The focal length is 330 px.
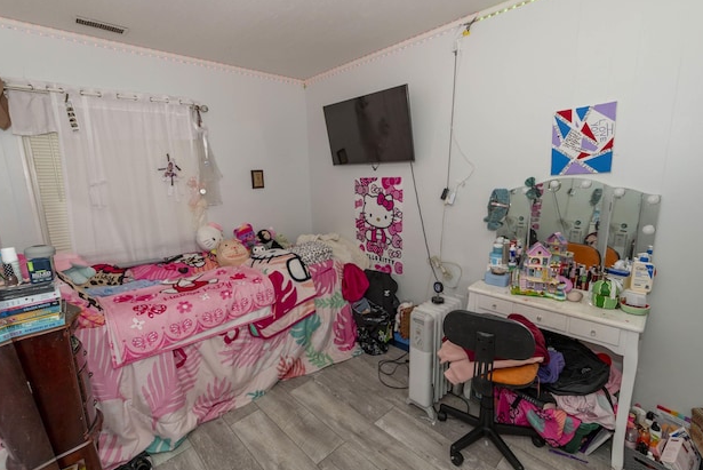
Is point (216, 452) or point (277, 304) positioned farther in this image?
point (277, 304)

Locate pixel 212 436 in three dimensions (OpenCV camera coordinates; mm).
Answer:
(-825, 1191, 1922)

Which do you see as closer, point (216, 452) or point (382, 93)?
point (216, 452)

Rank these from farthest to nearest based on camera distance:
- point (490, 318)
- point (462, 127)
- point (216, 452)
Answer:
1. point (462, 127)
2. point (216, 452)
3. point (490, 318)

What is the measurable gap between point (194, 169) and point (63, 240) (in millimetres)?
1022

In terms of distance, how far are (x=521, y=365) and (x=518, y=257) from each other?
71cm

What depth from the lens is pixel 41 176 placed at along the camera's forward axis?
85.3 inches

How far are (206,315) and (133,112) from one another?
163cm

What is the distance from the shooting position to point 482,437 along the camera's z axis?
1.81 metres

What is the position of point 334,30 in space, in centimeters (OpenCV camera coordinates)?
(-12, -142, 227)

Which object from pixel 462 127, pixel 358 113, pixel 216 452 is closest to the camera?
pixel 216 452

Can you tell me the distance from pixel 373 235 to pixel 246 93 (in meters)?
1.76

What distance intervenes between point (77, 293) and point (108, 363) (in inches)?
15.7

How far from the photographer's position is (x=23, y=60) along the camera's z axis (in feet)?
6.72

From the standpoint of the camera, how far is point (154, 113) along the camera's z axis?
2.51 m

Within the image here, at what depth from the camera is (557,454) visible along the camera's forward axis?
1731 mm

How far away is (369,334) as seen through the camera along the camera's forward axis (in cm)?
276

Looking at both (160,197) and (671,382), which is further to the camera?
(160,197)

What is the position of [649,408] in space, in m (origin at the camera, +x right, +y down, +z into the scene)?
(1.66, 0.97, 1.81)

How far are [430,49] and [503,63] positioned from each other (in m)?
0.56

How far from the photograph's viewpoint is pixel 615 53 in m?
1.68

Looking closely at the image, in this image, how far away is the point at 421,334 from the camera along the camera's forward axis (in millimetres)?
2012

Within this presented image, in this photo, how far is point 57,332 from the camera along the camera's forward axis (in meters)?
1.04
